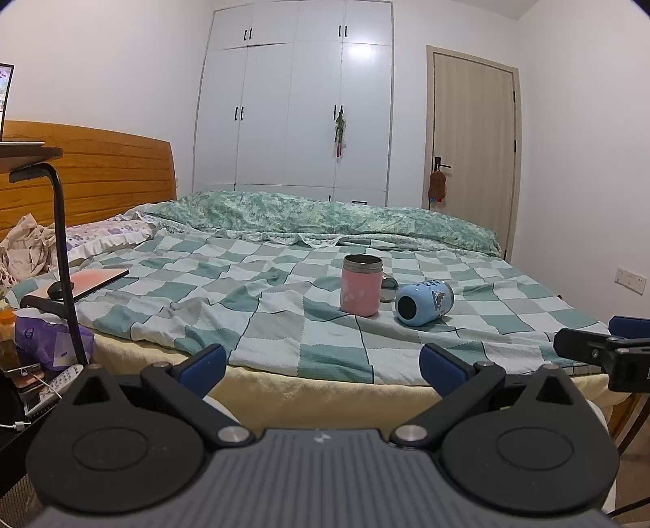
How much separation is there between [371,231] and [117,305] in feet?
3.36

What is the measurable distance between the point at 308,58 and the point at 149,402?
9.159ft

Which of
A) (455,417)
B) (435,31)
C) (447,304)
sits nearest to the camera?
(455,417)

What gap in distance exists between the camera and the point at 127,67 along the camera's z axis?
131.7 cm

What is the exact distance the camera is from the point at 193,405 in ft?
0.23

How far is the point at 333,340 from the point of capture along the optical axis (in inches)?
19.17

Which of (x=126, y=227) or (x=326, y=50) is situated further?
(x=326, y=50)

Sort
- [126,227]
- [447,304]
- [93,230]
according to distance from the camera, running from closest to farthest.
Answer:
[447,304]
[93,230]
[126,227]

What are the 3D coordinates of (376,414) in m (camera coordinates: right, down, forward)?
(0.067, 0.184, 0.359)

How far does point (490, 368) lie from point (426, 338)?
423 millimetres

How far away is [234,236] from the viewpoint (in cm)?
121.6

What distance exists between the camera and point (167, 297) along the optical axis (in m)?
0.60

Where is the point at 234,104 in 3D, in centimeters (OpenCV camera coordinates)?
(-79.6, -148.5, 229.8)

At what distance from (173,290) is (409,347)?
1.752 feet

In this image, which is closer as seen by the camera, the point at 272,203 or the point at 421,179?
the point at 272,203

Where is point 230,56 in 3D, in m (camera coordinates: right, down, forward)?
(-0.864, -1.985, 2.174)

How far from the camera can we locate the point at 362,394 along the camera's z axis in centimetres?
36.4

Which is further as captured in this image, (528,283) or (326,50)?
(326,50)

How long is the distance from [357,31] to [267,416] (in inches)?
112.76

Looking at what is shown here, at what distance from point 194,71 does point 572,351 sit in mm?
3011

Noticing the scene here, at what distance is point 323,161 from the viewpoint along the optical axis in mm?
2365

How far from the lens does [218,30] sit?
82.55 inches

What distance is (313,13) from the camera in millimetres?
2000
